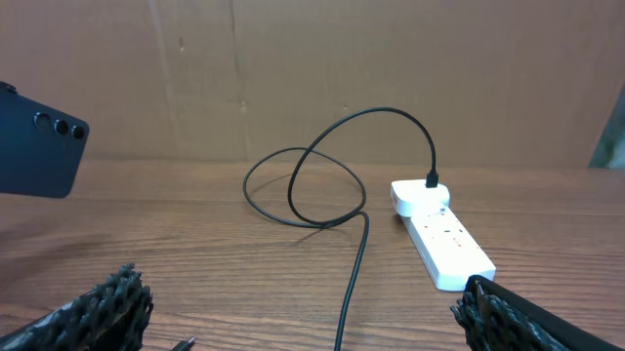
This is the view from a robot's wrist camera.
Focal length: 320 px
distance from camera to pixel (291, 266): 36.8 centimetres
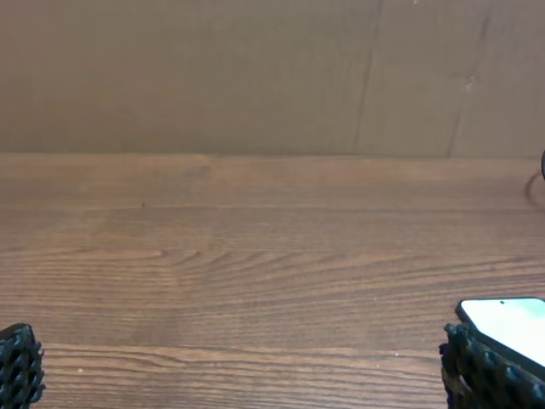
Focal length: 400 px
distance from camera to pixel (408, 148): 64.0 centimetres
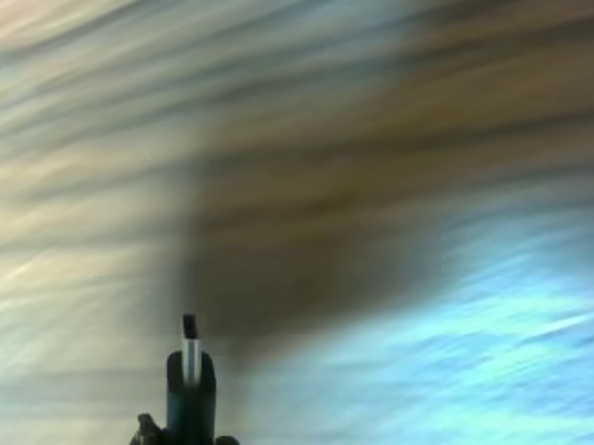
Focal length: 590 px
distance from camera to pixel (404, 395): 10.0 centimetres
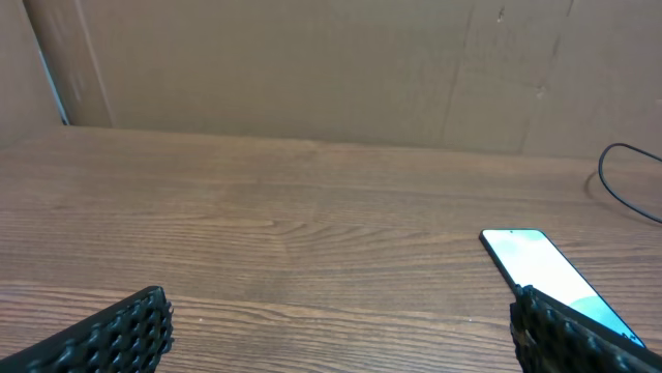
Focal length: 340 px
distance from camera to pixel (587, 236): 40.4 centimetres
